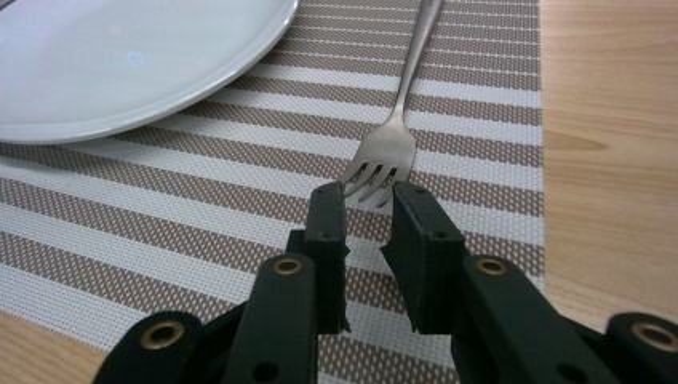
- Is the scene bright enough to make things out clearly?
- Yes, it's well lit.
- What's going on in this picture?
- A dark two-fingered gripper is reaching toward a metal fork on a striped placemat, with a white plate beside it on a wooden surface.
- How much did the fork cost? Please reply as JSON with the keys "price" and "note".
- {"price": null, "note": "The photo doesn't show what the fork cost, so I can't tell."}
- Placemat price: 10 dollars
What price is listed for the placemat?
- 10 dollars
- Is the placemat seen at (160, 223) at less than 6 cm from the camera? Yes or no?
- No
- For this image, determine the depth of the fork seen at (392, 144).
- About 14.4 cm
